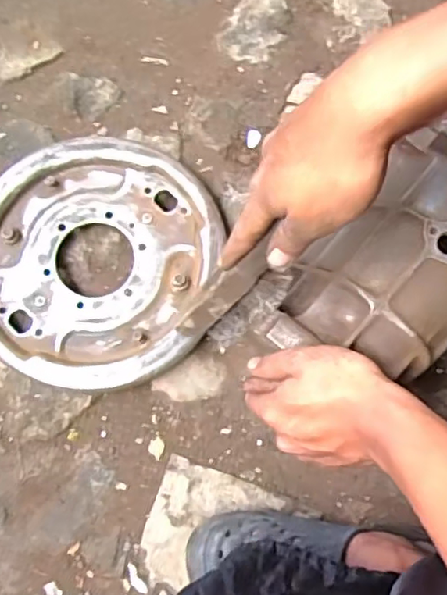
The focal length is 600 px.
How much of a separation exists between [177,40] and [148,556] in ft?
2.164

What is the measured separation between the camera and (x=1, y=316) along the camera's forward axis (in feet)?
2.228

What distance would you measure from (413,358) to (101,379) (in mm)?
346

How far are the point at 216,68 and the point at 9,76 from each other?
0.275 m

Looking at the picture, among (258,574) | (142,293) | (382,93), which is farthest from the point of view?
(142,293)

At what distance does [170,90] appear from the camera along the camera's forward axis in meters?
0.814

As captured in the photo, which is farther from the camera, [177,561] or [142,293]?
[142,293]

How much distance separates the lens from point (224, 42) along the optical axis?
0.830 metres

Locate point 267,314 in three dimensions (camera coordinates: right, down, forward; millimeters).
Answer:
(35, 13, 472)

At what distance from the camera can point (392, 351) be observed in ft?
1.500

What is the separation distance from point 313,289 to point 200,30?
0.508 m

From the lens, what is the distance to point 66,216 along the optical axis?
713 mm

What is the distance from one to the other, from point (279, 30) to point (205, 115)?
16.3 cm

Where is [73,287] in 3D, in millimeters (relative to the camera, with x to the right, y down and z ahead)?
(-179, -11, 724)

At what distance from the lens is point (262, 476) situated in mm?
662

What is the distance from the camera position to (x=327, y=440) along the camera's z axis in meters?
0.425

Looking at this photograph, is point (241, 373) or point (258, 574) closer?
point (258, 574)

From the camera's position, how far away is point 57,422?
0.668m

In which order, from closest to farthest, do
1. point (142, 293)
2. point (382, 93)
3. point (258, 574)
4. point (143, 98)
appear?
1. point (382, 93)
2. point (258, 574)
3. point (142, 293)
4. point (143, 98)

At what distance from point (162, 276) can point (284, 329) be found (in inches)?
10.80

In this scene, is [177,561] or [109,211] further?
[109,211]

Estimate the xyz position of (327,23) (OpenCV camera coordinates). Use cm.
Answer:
(14.2, -37.4, 83.6)

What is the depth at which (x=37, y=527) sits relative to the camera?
641mm
